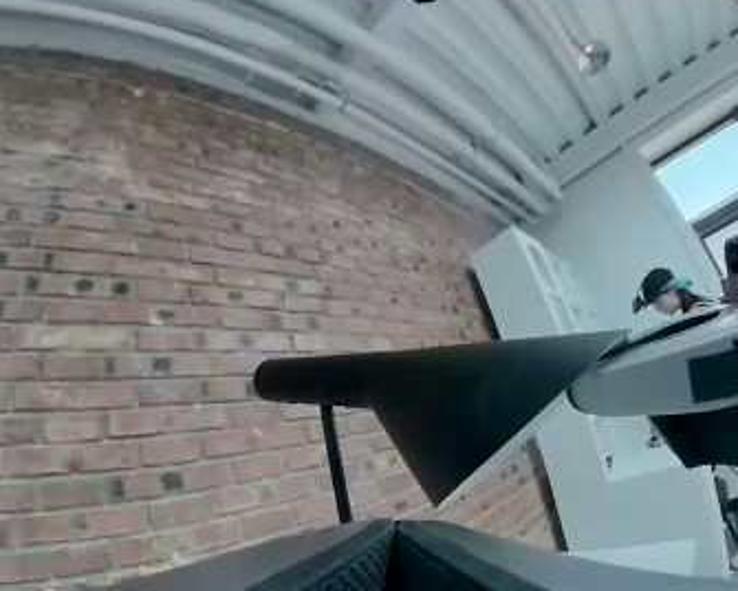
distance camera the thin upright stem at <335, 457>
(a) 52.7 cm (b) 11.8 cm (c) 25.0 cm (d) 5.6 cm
c
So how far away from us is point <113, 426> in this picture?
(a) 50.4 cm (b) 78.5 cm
a
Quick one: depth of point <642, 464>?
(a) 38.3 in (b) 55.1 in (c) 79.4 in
a
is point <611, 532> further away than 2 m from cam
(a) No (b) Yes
a
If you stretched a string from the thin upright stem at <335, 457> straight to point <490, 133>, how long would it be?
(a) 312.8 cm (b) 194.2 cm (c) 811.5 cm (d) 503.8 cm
b
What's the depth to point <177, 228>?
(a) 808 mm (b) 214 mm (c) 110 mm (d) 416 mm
a
